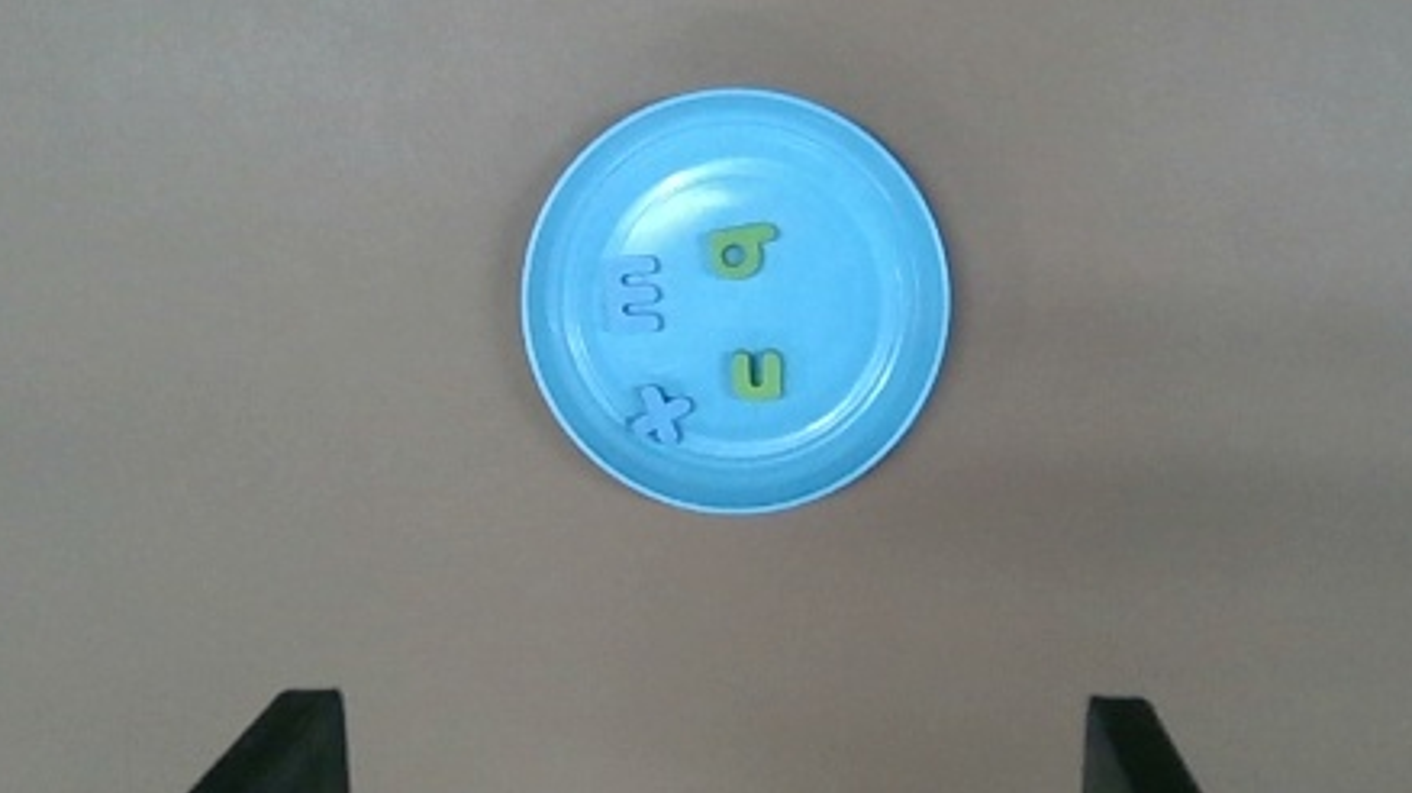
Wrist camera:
the blue plate width (real) (metres)	0.200
lens-to-blue plate distance (metres)	0.604
